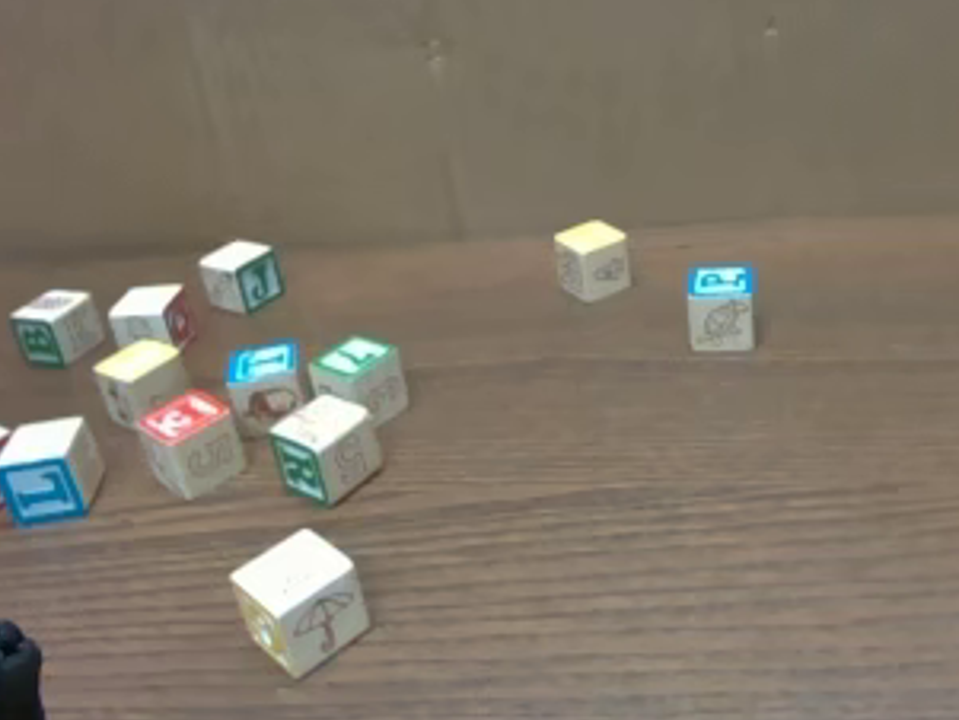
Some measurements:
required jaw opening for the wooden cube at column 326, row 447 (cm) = 4.4
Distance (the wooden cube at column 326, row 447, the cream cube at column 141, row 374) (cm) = 12.4
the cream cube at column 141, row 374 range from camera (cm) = 47.3
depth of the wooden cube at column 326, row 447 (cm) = 40.6
